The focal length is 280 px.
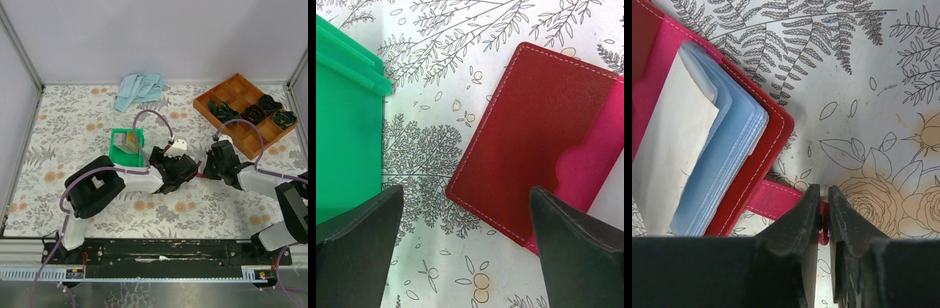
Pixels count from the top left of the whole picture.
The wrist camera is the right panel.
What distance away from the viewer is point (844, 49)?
135 mm

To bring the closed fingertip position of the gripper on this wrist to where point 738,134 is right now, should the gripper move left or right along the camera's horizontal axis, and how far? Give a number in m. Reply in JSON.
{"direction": "left", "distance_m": 0.044}

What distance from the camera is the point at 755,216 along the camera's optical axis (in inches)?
6.85

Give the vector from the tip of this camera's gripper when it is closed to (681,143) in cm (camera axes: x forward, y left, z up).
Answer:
(1.0, 7.6, 2.6)

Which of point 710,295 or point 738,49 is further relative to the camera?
point 738,49

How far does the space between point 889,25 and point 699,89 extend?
9.8cm

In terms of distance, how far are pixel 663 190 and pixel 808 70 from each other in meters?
0.11

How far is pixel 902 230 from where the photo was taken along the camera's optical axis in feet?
0.46

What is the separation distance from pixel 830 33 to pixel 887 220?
100 millimetres

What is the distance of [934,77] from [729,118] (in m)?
0.10

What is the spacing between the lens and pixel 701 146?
0.486ft

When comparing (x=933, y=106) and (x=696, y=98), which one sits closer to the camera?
(x=933, y=106)

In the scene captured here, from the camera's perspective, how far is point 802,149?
6.04 inches

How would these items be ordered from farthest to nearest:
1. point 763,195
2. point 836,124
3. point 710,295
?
point 763,195 > point 836,124 > point 710,295

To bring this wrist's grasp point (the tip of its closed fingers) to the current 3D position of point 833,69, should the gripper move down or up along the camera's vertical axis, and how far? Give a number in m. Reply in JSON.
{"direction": "up", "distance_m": 0.063}

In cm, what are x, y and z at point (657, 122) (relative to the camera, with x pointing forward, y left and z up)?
(16.9, 7.2, 1.8)

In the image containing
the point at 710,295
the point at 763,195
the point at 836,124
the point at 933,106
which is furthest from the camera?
the point at 763,195

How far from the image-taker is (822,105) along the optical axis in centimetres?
14.4

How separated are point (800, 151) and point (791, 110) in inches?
0.90

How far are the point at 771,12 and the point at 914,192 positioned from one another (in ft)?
0.39

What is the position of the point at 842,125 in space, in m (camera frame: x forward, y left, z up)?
(0.142, -0.030, 0.014)

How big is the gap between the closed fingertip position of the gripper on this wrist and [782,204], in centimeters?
2.8

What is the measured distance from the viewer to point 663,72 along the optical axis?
174 mm

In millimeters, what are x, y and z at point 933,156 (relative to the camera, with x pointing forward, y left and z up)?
(127, -72, -1)

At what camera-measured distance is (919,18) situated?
0.389ft

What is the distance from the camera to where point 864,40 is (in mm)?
130
